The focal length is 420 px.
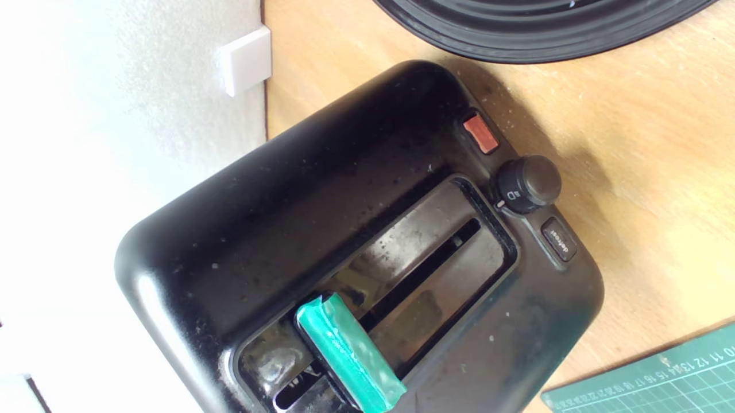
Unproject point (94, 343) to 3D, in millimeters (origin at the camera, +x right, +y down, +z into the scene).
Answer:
(-323, 157, 532)

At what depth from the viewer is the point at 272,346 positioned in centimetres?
17.6

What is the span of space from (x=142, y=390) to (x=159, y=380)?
21mm

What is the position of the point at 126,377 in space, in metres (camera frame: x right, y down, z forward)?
(-0.276, 0.194, 0.520)

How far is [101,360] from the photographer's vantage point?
525 mm

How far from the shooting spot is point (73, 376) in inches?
20.20

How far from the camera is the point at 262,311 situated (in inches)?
6.97

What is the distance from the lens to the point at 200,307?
0.563 feet

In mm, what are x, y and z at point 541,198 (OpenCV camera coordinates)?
(95, -10, 218)

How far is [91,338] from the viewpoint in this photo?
1.753 feet

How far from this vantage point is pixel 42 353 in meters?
0.519

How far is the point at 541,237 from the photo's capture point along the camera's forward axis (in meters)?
0.236

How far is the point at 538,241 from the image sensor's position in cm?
23.6
